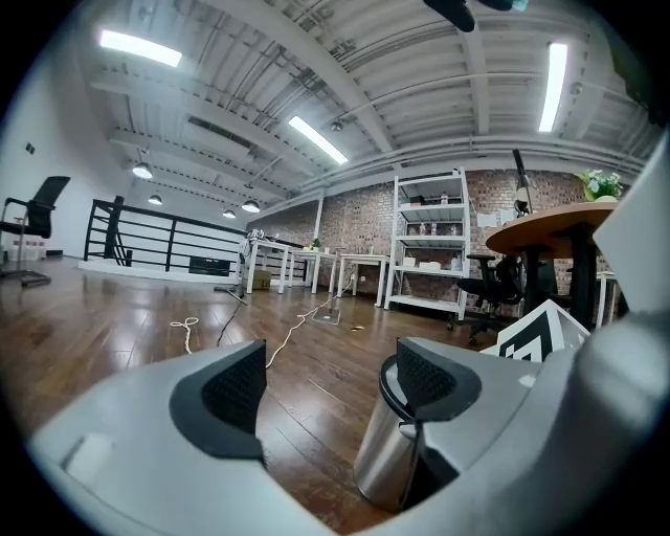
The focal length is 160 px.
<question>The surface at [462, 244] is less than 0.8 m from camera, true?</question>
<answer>No.</answer>
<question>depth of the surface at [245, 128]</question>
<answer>213.3 cm from the camera.</answer>
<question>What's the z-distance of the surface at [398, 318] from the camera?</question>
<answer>164.9 cm.</answer>
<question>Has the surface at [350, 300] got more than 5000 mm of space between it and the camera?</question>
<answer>No.</answer>
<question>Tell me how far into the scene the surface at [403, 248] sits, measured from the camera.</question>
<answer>Close to 257.5 cm.</answer>
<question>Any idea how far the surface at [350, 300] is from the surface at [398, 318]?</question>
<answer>96.0 cm</answer>
